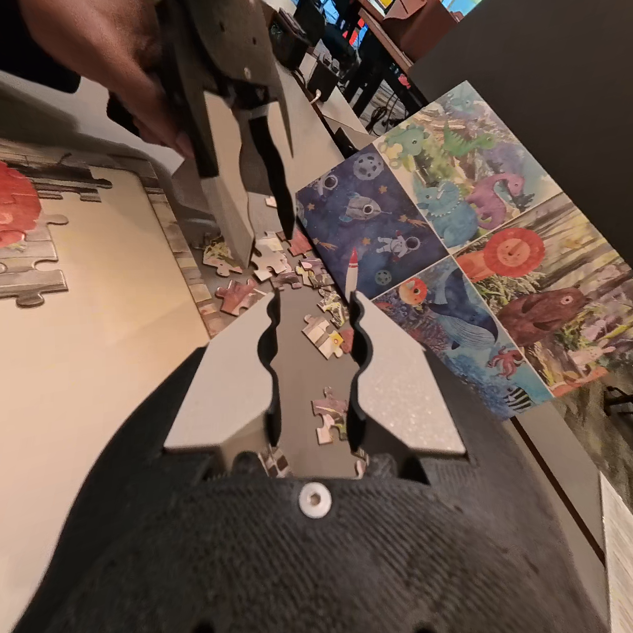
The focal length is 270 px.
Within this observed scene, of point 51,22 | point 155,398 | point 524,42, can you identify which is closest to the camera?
point 155,398

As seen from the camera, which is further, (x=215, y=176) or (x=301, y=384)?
(x=301, y=384)

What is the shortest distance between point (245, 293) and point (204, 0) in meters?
0.16

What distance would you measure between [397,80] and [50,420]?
242.2 cm

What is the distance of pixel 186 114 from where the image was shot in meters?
0.14

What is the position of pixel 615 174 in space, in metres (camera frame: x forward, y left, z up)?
(0.241, -0.272, 0.129)

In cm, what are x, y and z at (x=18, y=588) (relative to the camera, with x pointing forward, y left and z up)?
(9.8, 11.0, -10.1)

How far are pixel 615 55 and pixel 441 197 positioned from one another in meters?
0.19

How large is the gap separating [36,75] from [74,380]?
7.50 inches

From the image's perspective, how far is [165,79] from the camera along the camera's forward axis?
0.13m

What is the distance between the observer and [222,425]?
0.220 feet

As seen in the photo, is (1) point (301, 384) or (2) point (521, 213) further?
(2) point (521, 213)

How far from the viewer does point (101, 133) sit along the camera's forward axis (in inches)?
8.37

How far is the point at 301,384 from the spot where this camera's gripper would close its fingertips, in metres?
0.09

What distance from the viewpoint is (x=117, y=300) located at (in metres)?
0.16

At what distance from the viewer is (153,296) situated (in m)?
0.17

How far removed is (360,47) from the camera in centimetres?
196.7

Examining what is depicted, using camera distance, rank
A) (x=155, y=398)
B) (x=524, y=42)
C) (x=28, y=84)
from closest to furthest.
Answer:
(x=155, y=398) → (x=28, y=84) → (x=524, y=42)

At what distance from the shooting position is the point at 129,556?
0.04 meters

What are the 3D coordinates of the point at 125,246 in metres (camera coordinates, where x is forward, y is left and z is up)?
(0.181, 0.130, 0.048)

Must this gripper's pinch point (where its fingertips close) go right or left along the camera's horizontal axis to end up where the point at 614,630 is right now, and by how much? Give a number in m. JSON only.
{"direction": "right", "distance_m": 0.299}

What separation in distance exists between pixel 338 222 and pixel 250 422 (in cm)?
25.9

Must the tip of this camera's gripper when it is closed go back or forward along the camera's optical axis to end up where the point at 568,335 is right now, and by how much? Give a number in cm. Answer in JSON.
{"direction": "forward", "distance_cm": 7.7}

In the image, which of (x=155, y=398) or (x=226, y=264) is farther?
(x=226, y=264)

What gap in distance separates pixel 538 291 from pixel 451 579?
275 mm

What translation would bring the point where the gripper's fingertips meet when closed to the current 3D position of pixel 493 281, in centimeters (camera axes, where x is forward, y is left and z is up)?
(9.6, -16.6, 1.8)

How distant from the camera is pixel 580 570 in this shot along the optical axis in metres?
0.28
